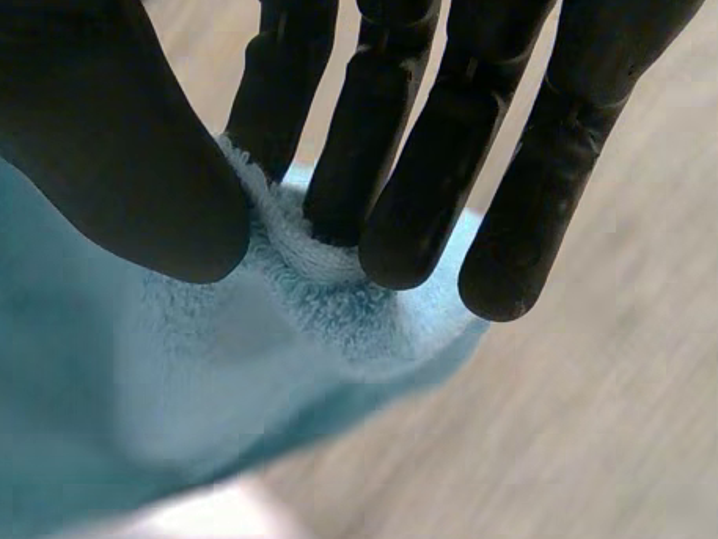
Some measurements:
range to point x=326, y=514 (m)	0.659
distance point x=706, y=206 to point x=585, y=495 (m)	0.294
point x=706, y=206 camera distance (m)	0.608
